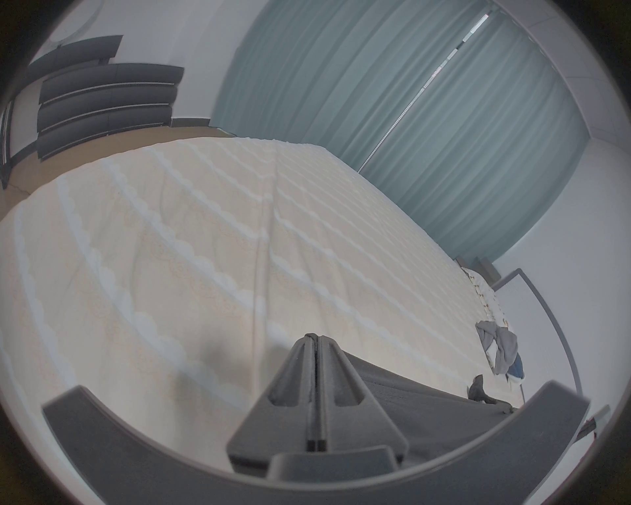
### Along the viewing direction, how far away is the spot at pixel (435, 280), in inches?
20.0 inches

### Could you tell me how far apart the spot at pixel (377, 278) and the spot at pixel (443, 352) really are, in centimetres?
22.2 centimetres

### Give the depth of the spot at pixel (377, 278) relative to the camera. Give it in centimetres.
30.4 centimetres

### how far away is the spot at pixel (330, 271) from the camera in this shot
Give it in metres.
0.246 metres

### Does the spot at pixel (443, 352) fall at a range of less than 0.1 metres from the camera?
No

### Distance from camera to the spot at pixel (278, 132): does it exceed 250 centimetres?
No

